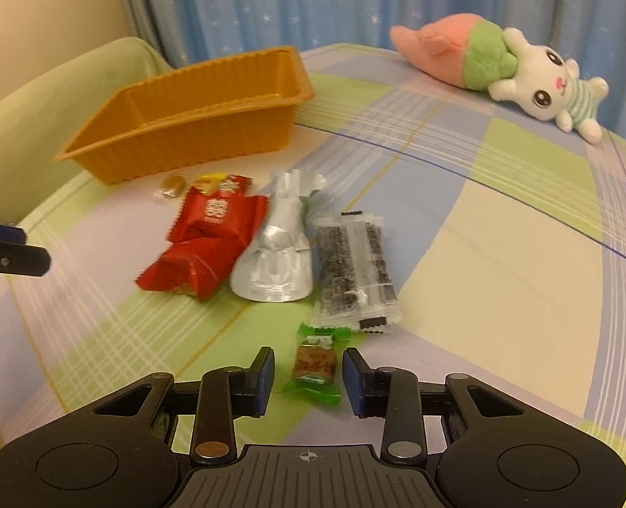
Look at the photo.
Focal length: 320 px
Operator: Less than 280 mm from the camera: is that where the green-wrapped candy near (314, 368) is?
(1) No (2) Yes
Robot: 2
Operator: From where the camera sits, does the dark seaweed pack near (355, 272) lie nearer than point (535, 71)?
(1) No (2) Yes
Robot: 2
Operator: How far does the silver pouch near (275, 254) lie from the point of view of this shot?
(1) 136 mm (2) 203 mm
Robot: 2
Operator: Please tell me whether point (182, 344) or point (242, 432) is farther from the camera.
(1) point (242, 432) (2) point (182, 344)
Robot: 2
